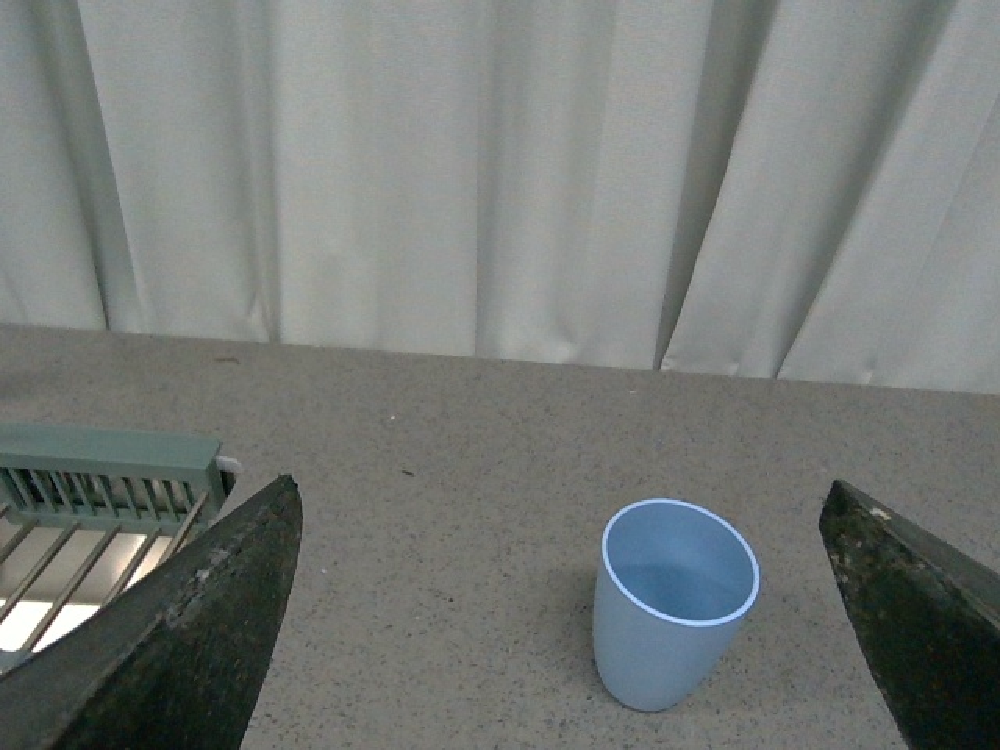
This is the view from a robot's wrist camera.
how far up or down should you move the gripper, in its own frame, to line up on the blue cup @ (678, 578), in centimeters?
Down: 21.0 centimeters
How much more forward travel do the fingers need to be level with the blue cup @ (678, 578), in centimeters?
18.0 centimeters
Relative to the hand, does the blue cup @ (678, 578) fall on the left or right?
Right
